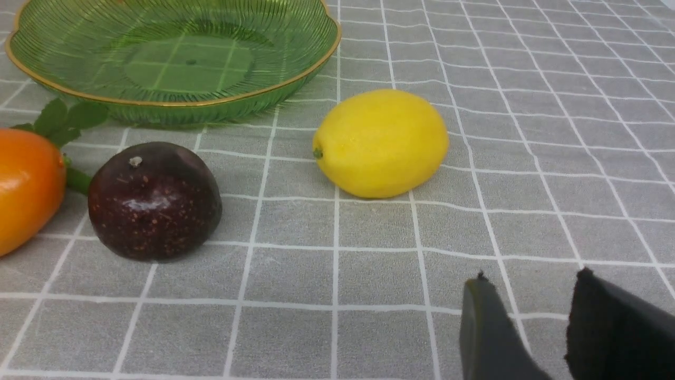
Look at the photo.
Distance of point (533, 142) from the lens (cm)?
roughly 37.9 cm
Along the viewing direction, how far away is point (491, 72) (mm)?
roughly 459 mm
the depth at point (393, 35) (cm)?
roughly 50.0 cm
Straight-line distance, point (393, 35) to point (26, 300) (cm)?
roughly 40.0 cm
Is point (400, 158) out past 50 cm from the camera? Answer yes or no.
no
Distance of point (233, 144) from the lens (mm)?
roughly 342 mm
